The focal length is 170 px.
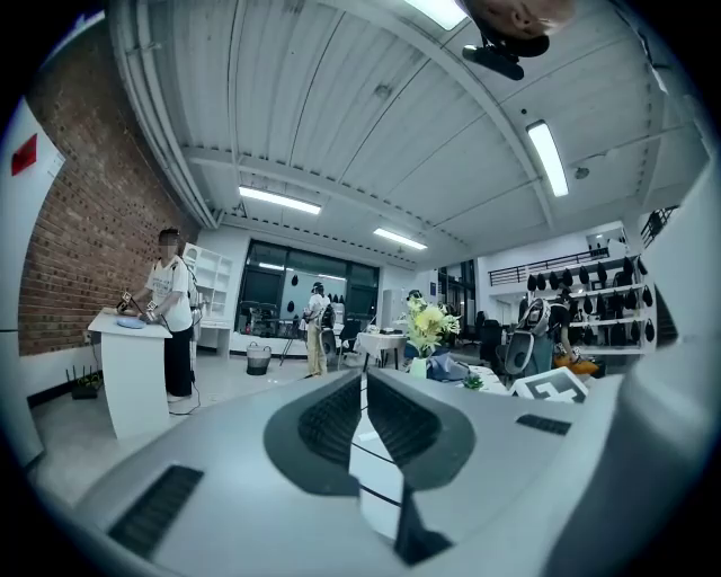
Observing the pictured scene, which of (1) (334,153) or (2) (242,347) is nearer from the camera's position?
(1) (334,153)

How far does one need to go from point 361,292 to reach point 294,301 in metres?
1.740

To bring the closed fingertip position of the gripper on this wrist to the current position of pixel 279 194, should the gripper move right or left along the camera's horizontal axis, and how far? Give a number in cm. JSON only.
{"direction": "left", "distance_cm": 111.2}

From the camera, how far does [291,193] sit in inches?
96.70

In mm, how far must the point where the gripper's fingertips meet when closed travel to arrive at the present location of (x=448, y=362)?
1099

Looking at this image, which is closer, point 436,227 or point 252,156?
point 252,156

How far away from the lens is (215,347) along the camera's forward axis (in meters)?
2.585

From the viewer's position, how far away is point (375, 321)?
4.566 meters

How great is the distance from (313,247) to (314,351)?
2468mm

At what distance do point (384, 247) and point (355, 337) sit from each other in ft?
7.863

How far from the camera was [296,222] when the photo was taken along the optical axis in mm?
3359

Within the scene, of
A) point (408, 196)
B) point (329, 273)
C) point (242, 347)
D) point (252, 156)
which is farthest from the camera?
point (329, 273)

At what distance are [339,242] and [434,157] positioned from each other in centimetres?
292.0

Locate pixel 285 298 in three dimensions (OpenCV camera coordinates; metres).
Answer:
(-1.740, 0.251, 3.717)

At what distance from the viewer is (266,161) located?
1.755 m

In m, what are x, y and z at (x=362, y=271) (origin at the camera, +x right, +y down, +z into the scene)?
(0.025, -0.451, 4.700)

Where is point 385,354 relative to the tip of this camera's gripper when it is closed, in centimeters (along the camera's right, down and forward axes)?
(44.1, 117.8, 286.0)

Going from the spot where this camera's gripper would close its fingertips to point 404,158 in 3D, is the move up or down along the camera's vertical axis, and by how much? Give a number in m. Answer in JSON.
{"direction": "up", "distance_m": 1.591}

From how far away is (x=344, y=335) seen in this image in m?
3.294

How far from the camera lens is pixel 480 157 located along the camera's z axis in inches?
56.80

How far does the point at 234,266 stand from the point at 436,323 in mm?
3826

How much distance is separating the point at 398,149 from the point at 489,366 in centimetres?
386.5

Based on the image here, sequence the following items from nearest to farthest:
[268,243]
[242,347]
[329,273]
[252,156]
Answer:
1. [252,156]
2. [242,347]
3. [268,243]
4. [329,273]

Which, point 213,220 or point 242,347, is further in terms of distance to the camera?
point 242,347

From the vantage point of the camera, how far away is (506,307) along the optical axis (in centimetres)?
450.5

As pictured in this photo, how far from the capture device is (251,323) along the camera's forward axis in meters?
3.286

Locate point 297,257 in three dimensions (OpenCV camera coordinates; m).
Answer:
(-1.543, -0.726, 3.972)
